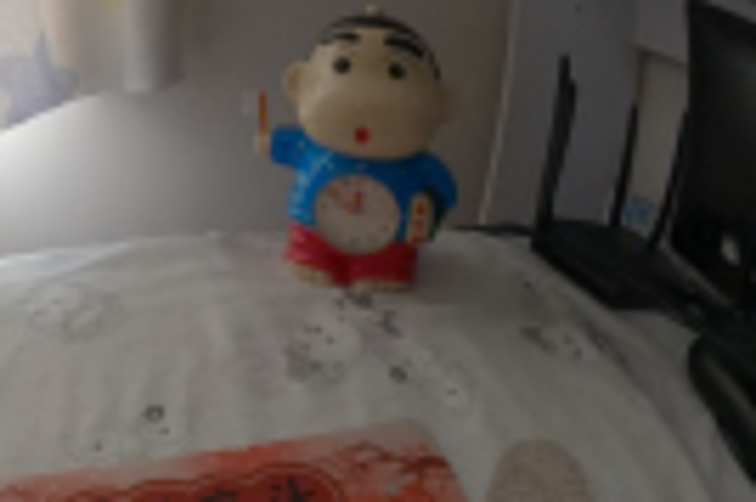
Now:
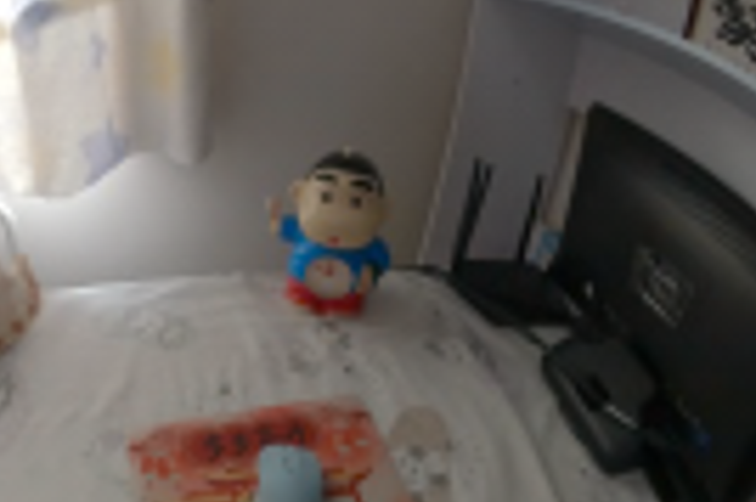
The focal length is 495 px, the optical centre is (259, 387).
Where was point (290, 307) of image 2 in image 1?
[293, 273]
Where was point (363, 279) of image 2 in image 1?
[417, 218]
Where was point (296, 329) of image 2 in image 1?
[301, 306]
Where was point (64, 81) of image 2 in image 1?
out of view
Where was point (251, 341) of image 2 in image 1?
[218, 325]
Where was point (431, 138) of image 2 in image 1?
[483, 72]
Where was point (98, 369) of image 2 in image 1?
out of view
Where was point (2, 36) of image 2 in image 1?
out of view
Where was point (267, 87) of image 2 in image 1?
out of view
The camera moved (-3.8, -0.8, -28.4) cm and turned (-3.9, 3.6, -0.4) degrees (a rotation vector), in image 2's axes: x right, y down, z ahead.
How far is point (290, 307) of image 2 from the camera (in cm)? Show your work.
Same point in image 1: (293, 273)
Lens distortion: small
With the camera's turn undone = (293, 273) rotated by (3.9, -3.6, 0.4) degrees = (263, 237)
Parallax in y = 237 − 307 = -70 px
Pixels from centre = 237 − 387 = -150 px
Depth = (focal length × move down − pixels from centre × move ahead) / parallax = (495 × (-0.8) − (-150) × (-28.4)) / (-70) = (-396 − 4260) / (-70) = -4656 / (-70) = 66.5 cm
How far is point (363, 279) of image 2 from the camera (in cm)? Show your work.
Same point in image 1: (417, 218)
Lens distortion: too large to triangulate
Depth ≈ 61.9 cm
